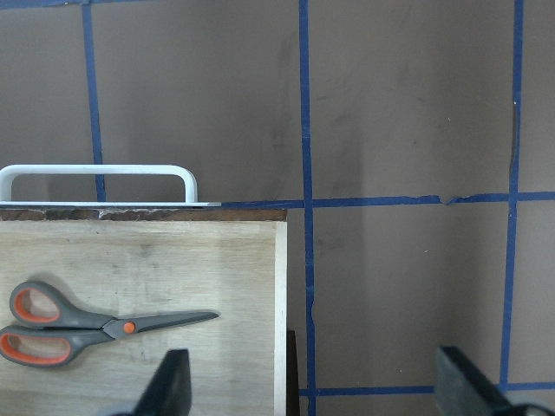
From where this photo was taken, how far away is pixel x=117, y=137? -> Pixel x=117, y=137 sits about 46.8 cm away.
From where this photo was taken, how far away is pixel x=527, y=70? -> Pixel x=527, y=70 sits about 45.0 cm away.
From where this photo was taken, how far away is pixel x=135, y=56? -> Pixel x=135, y=56 sits about 45.6 cm away.
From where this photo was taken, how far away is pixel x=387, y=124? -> Pixel x=387, y=124 sits about 46.1 cm away.
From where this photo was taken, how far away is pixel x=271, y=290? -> Pixel x=271, y=290 sits about 36.7 cm away.
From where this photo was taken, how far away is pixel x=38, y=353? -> Pixel x=38, y=353 sits about 36.8 cm away.
